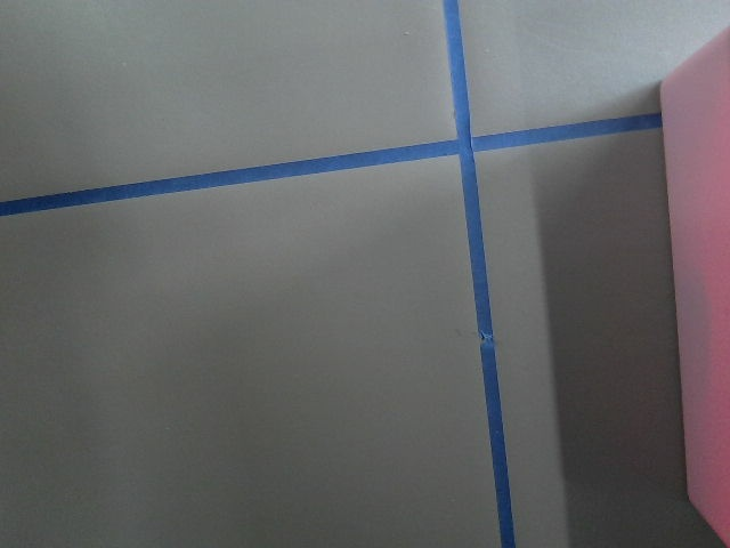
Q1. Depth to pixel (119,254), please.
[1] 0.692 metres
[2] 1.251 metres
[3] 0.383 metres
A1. 3

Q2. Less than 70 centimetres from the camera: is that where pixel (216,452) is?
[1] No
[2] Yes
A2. 2

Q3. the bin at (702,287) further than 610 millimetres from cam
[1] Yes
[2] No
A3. 2

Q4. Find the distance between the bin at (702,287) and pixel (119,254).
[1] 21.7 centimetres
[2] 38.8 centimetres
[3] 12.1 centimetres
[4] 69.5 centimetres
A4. 2

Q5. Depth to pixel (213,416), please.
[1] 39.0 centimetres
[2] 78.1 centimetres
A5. 1

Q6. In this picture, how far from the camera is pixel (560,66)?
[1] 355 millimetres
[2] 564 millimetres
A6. 1

